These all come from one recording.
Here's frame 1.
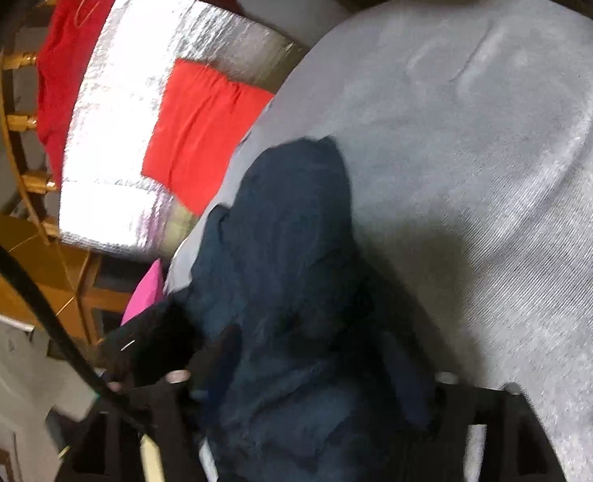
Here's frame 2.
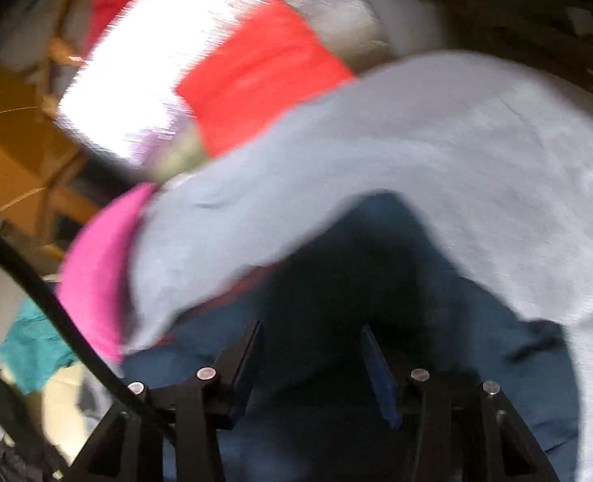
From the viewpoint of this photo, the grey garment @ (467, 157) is 190 millimetres away.
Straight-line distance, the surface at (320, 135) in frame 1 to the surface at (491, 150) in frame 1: 189 millimetres.
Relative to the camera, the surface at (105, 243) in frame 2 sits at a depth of 417 millimetres.
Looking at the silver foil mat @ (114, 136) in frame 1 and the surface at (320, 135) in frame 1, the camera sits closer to the surface at (320, 135) in frame 1.
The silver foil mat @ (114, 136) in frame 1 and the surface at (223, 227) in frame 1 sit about 644 millimetres from each other.
